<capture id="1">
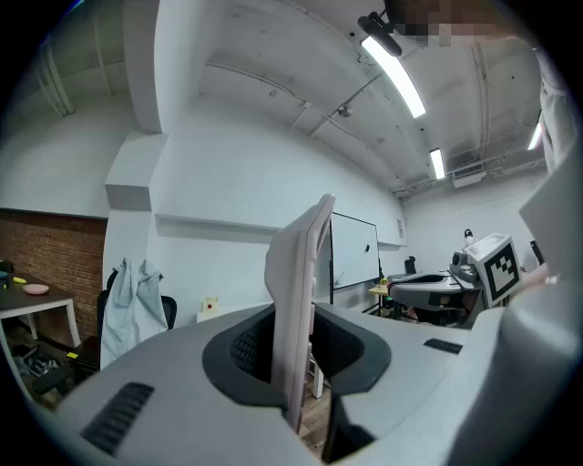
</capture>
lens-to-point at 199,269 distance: 3.5 ft.
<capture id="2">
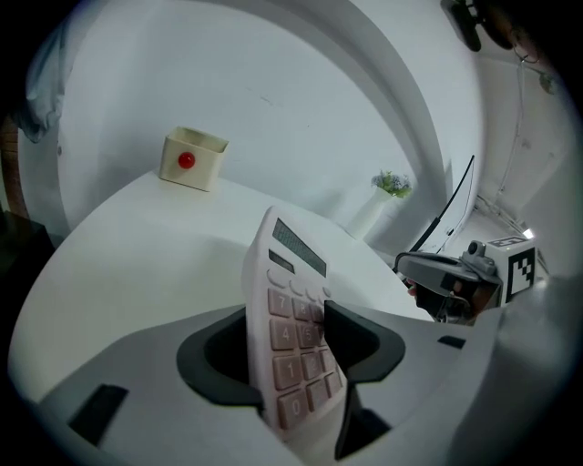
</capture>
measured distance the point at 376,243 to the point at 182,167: 4.4 ft.
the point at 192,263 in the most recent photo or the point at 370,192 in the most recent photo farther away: The point at 370,192 in the most recent photo.
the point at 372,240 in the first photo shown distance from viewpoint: 6.6 ft.
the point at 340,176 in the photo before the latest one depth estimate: 7.1 ft.
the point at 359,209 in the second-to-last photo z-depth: 7.5 ft.
